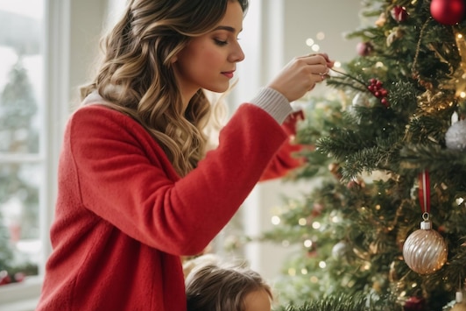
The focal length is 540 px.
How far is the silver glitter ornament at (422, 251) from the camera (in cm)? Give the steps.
Edge pixels: (411, 233), (439, 269)
Actual span ≈ 7.9 cm
Apparent span = √((439 − 411)² + (269 − 233)²) = 46 px
Distance from the camera = focal length × actual span ÷ apparent span = 540 × 7.9 ÷ 46 = 92.7 cm
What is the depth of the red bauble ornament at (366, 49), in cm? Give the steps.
Edge pixels: (356, 49), (374, 49)
Actual span ≈ 4.4 cm
Apparent span = 374 − 356 = 18 px
Distance from the camera = focal length × actual span ÷ apparent span = 540 × 4.4 ÷ 18 = 132.0 cm
